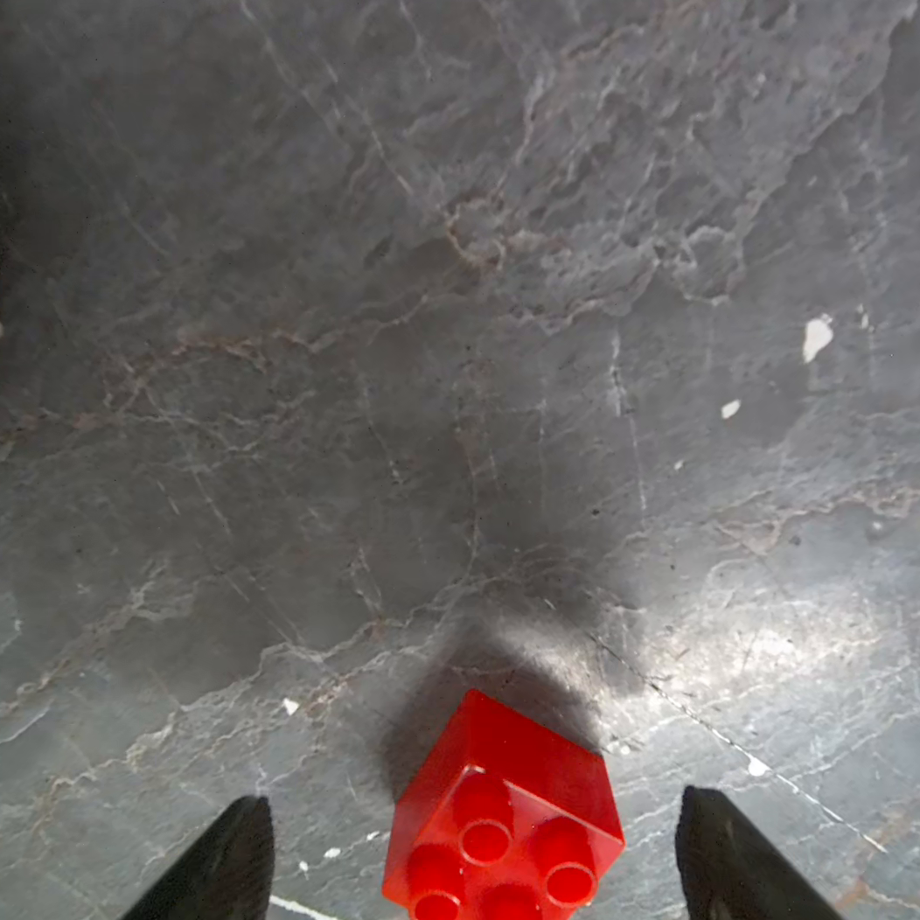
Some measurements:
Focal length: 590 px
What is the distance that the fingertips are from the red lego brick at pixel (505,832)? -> That's about 5 mm.
